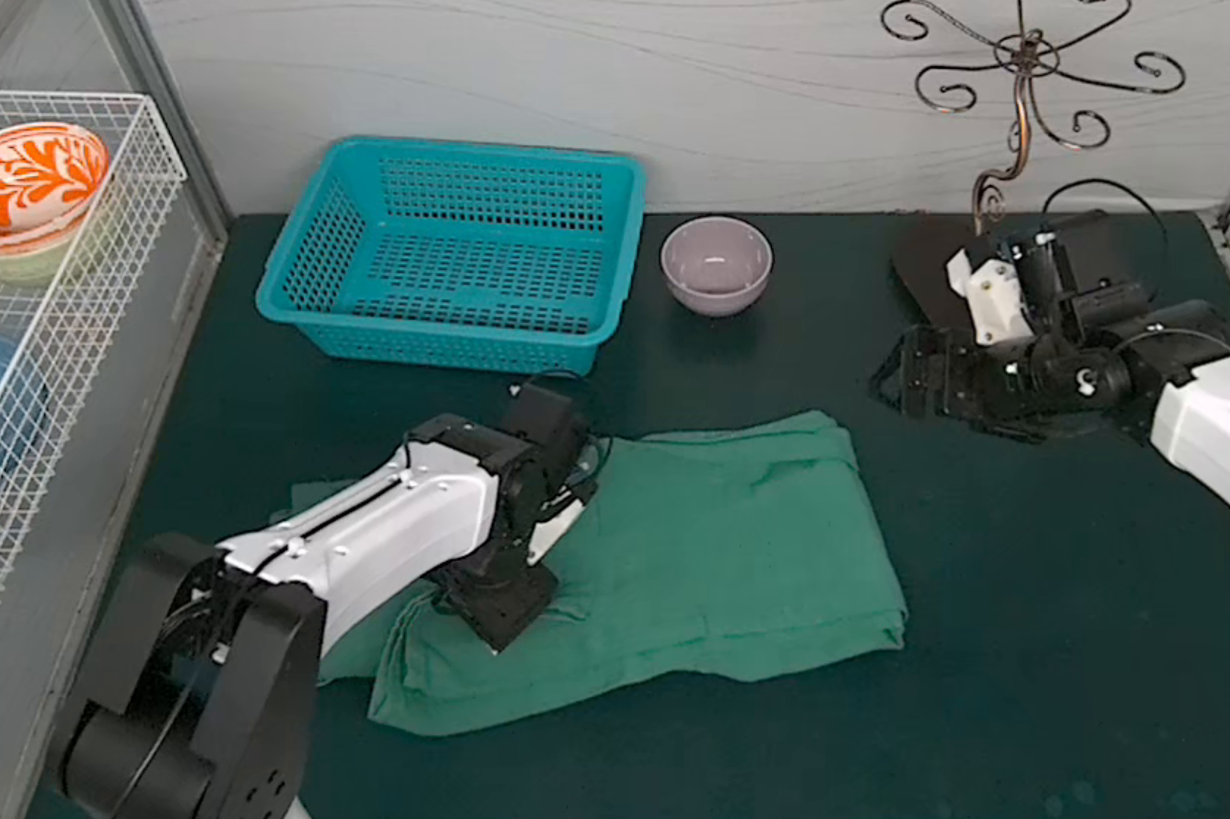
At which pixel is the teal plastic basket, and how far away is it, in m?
(536, 242), 1.201 m
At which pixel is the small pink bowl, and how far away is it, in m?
(715, 264), 1.145 m
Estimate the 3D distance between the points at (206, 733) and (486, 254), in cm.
78.3
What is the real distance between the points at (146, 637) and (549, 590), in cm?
38.8
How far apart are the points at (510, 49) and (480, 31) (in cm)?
3.6
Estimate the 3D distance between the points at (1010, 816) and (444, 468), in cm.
52.5
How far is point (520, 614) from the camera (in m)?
0.806
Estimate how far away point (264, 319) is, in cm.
101.7
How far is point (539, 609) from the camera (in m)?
0.817
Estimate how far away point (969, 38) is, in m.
0.937
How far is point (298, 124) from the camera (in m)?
1.170
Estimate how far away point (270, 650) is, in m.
0.462
